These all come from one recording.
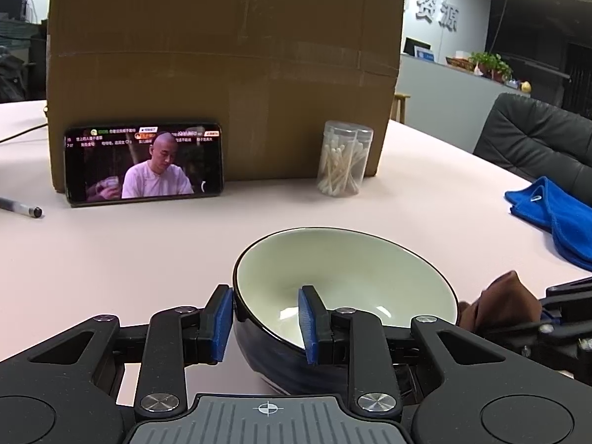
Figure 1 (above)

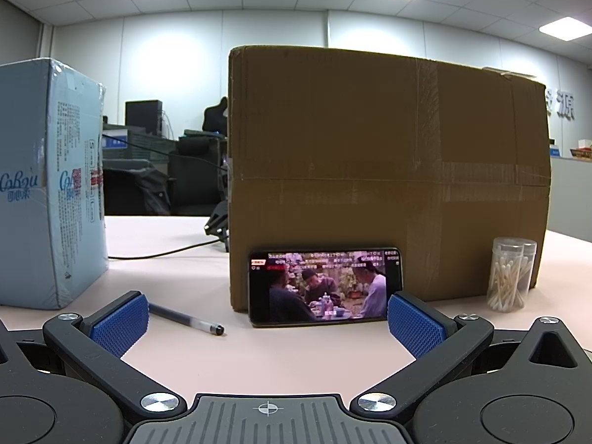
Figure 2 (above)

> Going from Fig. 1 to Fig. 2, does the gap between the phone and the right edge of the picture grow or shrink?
shrink
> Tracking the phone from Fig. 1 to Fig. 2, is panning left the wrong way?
yes
